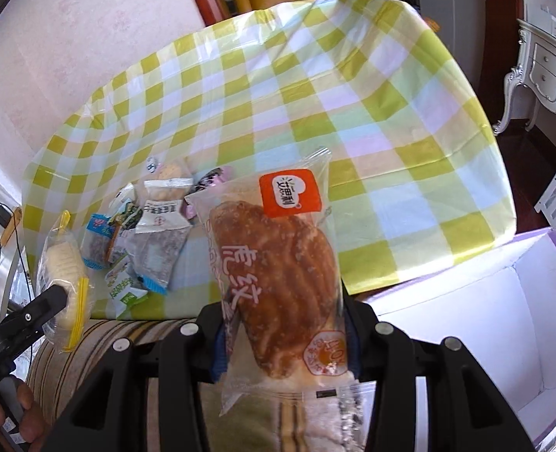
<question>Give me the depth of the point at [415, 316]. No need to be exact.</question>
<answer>About 27 cm.</answer>
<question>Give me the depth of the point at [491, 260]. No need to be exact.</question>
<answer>About 21 cm.</answer>
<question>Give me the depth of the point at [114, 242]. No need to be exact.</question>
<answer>About 28 cm.</answer>
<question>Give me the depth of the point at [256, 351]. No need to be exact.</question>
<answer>About 8 cm.</answer>
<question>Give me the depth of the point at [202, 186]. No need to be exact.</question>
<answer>About 27 cm.</answer>
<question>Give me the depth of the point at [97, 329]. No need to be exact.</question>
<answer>About 20 cm.</answer>
